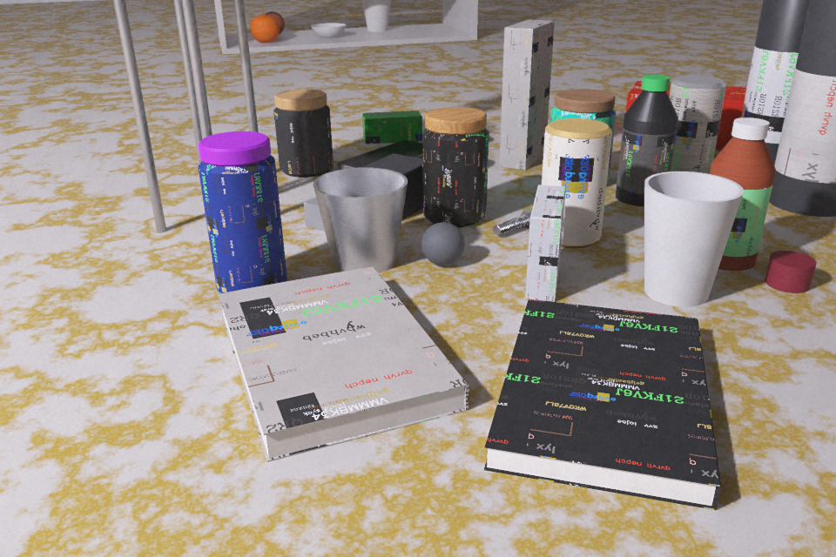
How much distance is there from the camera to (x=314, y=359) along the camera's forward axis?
20.80 inches

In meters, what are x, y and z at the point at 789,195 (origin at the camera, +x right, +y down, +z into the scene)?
(0.428, -0.096, 0.835)

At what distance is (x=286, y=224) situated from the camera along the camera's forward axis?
827mm

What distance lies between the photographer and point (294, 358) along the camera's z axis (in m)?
0.531

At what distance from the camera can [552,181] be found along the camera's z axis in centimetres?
73.2

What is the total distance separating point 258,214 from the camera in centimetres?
62.2

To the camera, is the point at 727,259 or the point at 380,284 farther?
the point at 727,259

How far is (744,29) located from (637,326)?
6.507ft

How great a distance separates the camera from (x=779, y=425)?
1.605 ft

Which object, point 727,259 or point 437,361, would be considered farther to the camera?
point 727,259

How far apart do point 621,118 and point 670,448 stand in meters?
0.903

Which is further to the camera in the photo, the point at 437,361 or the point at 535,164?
the point at 535,164

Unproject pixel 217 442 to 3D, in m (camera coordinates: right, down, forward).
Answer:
(-0.133, 0.109, 0.481)

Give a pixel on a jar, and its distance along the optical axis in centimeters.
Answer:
(303, 132), 94.4 centimeters

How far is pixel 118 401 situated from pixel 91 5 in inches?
121.96

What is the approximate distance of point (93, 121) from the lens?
1271 mm

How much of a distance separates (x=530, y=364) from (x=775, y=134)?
24.49 inches

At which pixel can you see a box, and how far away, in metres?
(545, 243), 0.627 metres

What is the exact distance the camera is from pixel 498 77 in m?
1.572
